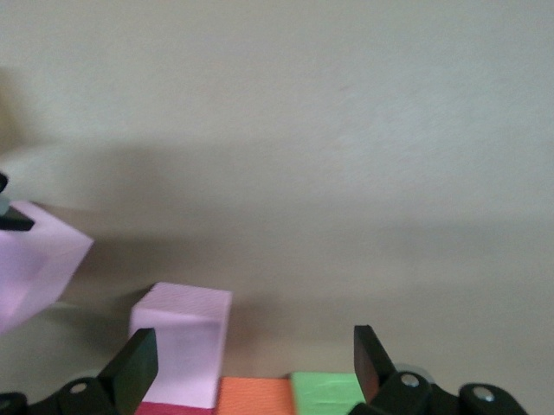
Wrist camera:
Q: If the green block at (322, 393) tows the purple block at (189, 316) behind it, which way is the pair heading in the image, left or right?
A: Right
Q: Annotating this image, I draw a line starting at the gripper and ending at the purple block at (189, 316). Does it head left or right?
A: Left
